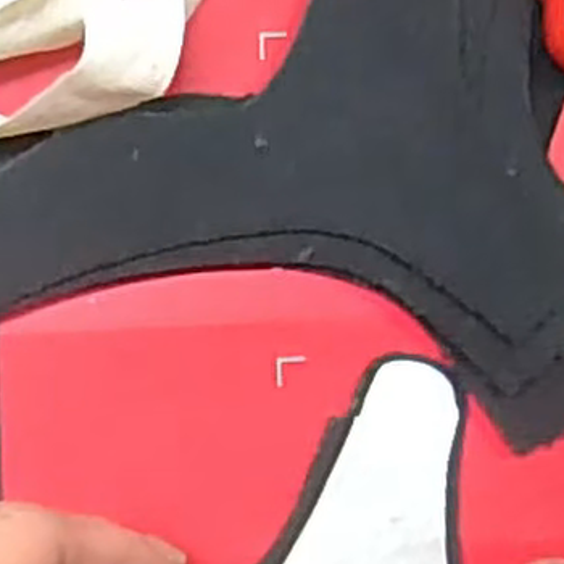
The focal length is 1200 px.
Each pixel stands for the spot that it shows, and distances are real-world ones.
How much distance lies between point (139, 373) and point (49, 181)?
4.6 centimetres

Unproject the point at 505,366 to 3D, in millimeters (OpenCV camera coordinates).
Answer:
(47, 18, 264)

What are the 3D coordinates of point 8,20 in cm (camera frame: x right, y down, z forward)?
(-5.4, -5.2, 23.3)

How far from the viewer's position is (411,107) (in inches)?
10.19

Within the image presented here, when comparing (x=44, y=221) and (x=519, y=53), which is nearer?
(x=44, y=221)

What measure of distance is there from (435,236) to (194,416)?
2.54 inches

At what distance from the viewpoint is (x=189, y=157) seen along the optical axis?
251 mm

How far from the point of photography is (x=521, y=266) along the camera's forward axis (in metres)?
0.266

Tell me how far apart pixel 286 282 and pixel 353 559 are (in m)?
0.060

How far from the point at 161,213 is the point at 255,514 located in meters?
0.067

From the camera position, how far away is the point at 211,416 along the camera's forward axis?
10.23 inches

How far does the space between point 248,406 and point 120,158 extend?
60 mm

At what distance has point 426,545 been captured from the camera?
0.263 metres

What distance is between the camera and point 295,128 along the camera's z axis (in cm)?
25.5

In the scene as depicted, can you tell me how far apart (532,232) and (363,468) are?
0.207 feet

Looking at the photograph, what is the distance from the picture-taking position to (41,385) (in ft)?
0.821

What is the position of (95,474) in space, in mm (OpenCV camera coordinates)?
(-39, 41, 254)

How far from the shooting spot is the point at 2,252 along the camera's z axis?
9.50 inches

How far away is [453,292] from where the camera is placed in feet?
0.857
